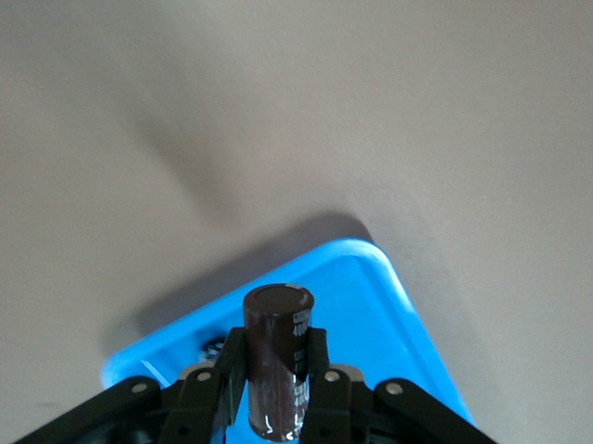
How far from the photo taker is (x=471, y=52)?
245 mm

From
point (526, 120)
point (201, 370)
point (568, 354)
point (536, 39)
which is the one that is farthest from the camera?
point (568, 354)

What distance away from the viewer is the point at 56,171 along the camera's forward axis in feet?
0.857

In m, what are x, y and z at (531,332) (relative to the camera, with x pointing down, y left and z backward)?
(0.101, -0.218, -0.335)

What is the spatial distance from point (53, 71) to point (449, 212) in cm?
30.4

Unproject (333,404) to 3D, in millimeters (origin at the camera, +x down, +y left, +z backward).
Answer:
(49, -9, -98)

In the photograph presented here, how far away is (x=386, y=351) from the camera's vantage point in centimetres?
33.2

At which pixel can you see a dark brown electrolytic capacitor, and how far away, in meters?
[276,355], 0.143 meters

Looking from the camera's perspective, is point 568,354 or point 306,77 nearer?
point 306,77

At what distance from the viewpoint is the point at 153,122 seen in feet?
0.827

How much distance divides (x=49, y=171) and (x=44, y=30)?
0.306 feet

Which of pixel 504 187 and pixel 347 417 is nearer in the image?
pixel 347 417

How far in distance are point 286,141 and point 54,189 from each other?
0.177 meters

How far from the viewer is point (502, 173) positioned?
0.278 meters

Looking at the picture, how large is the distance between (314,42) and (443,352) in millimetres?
292

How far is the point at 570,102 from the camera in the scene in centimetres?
26.0

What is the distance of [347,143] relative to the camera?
26.4 cm

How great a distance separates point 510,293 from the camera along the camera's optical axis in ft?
1.043
